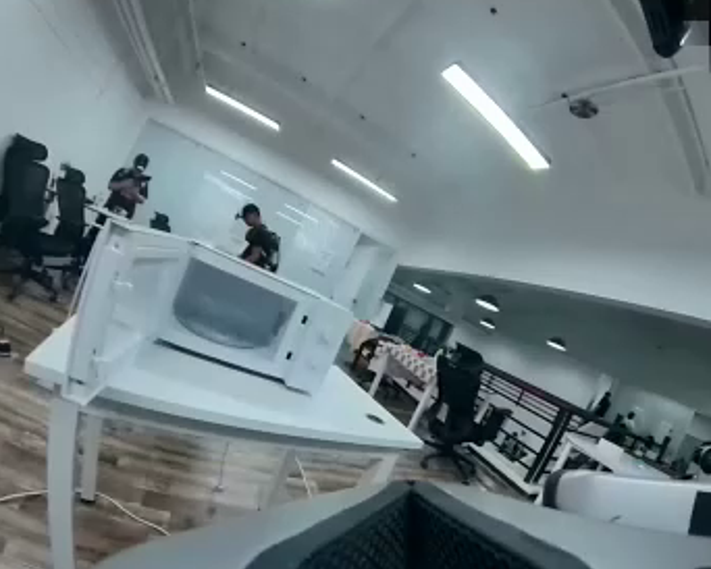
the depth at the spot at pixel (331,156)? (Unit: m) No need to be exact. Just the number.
6.1
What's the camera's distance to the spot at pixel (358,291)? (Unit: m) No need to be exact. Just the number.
6.2
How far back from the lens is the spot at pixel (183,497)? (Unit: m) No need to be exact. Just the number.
1.1
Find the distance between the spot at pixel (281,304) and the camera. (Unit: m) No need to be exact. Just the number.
0.9
